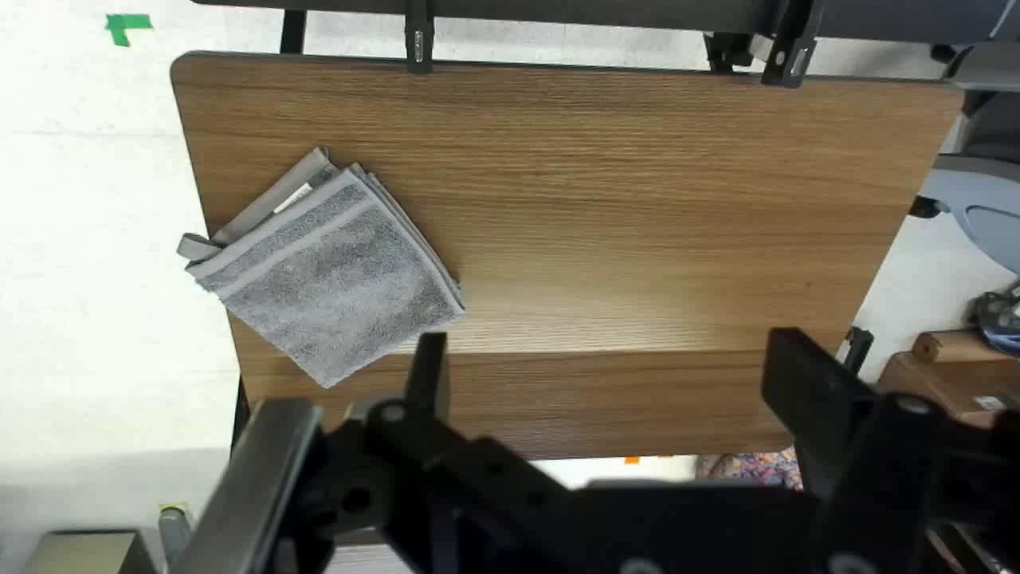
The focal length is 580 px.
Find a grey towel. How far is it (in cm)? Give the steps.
Location: (342, 279)
Edges: (266, 192), (376, 359)
Size in pixels = √((376 − 266)² + (359 − 192)²) = 200 px
Real size ≈ 17.4 cm
Distance from the camera = focal length × real size / size in pixels = 580 × 17.4 / 200 = 50.5 cm
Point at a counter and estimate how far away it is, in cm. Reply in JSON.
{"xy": [637, 206], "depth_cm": 51.1}
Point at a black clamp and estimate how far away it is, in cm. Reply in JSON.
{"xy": [419, 36], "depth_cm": 40.3}
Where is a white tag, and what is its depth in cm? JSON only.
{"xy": [294, 198], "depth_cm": 47.9}
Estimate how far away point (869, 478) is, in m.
0.088
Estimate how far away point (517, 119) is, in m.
0.458
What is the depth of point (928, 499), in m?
0.084
